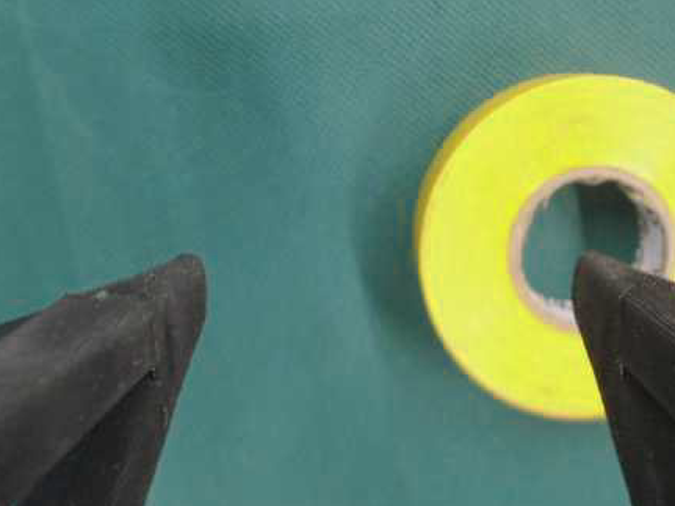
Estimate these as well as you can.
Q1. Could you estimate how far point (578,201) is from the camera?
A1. 23.1 centimeters

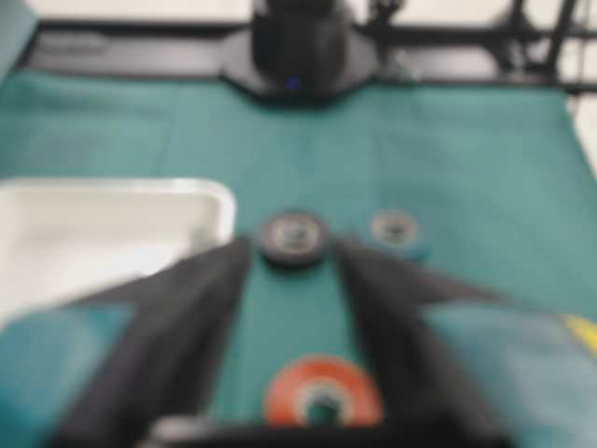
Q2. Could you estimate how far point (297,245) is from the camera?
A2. 52.3 centimeters

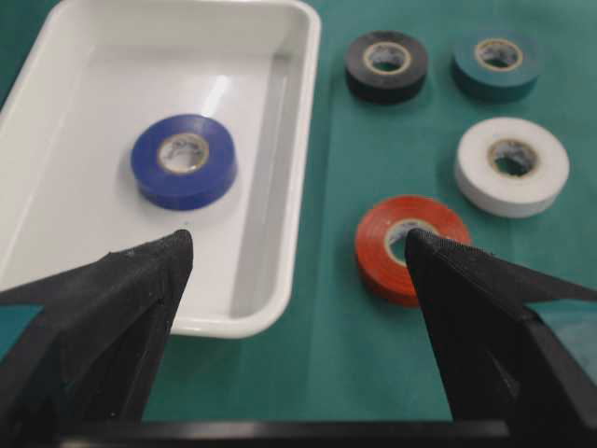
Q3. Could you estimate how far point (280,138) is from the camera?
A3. 45.4 centimeters

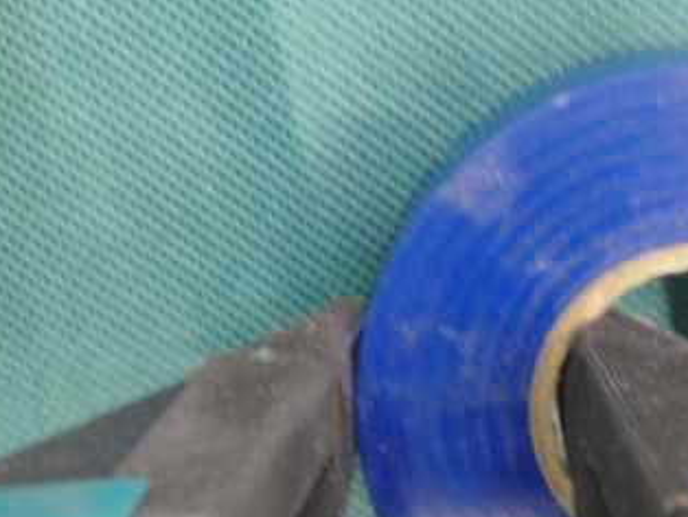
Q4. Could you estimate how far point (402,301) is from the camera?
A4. 12.4 centimeters

